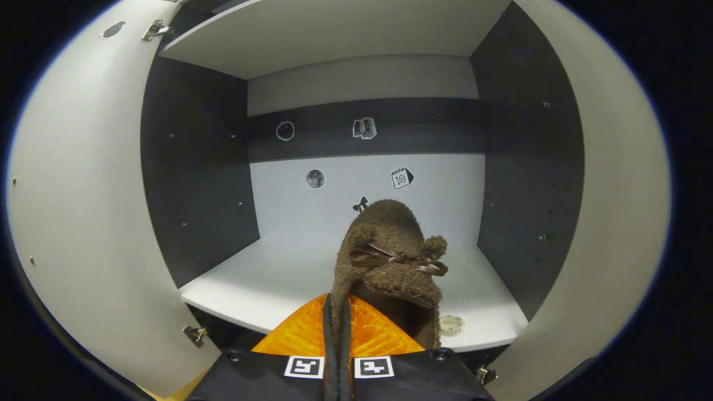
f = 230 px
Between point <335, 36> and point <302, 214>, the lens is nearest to point <335, 36>.
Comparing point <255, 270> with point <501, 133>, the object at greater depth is point <255, 270>.
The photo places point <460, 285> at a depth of 294 millimetres.
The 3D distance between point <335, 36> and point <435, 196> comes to 379 millimetres.
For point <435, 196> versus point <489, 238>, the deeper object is point <435, 196>.
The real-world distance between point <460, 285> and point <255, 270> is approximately 343 millimetres.
